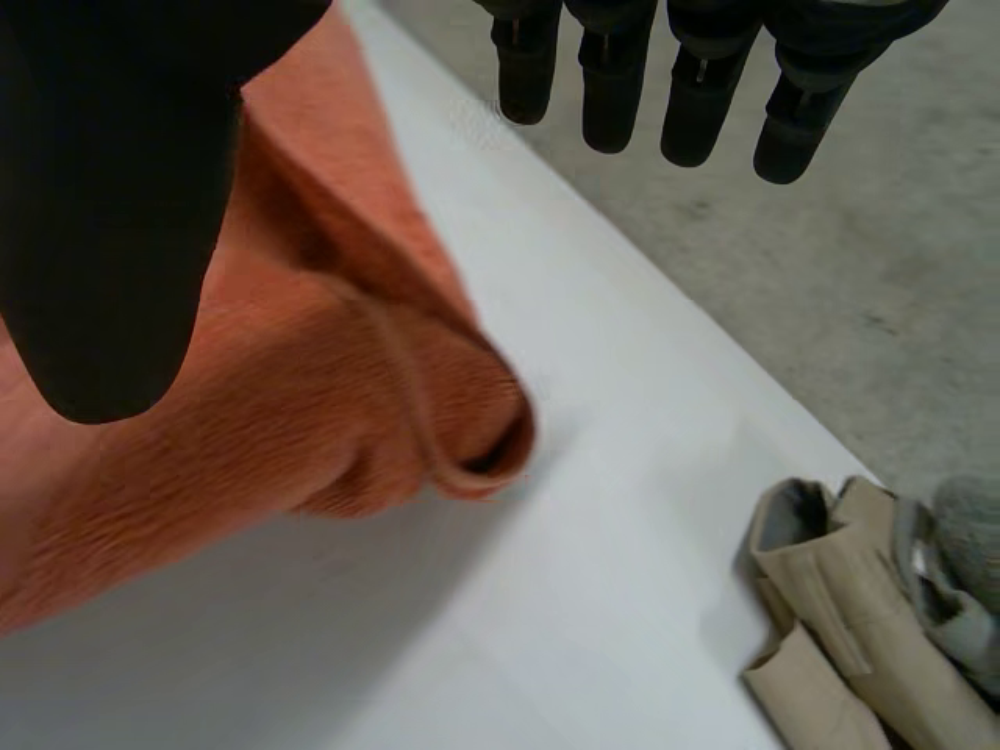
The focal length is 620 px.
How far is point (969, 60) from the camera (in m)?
0.513
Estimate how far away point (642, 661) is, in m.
0.233
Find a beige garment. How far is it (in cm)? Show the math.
Location: (824, 563)
Edge pixels: (831, 659), (907, 601)
Span in the image = sqrt((907 - 831)^2 + (659 - 601)^2) = 96 px
Physical span: about 4.0 cm
Distance = focal length * physical span / span in the image = 620 * 4.0 / 96 = 25.8 cm
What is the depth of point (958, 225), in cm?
54.6
